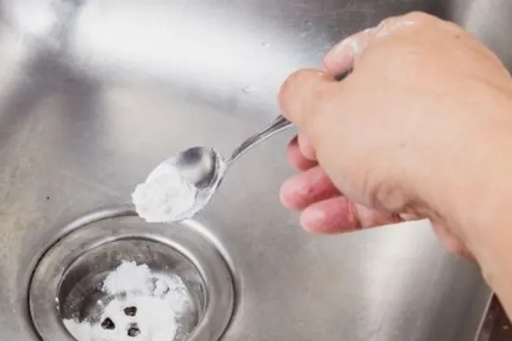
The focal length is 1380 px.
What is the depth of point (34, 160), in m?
0.80
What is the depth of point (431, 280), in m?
0.75
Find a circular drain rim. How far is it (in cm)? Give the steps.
Pixel: (123, 230)
Endpoints: (28, 295), (233, 292)
Span in the image = sqrt((233 - 28)**2 + (295 - 292)**2) = 205 px
Actual span ~ 11.1 cm
Distance = focal length * actual span / span in the image = 1380 * 11.1 / 205 = 74.7 cm
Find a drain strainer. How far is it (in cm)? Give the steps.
Pixel: (131, 295)
Endpoints: (29, 301), (232, 292)
Span in the image = sqrt((232 - 29)**2 + (301 - 292)**2) = 203 px
Actual span ~ 11.3 cm
Distance = focal length * actual span / span in the image = 1380 * 11.3 / 203 = 76.8 cm
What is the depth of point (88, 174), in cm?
79.4
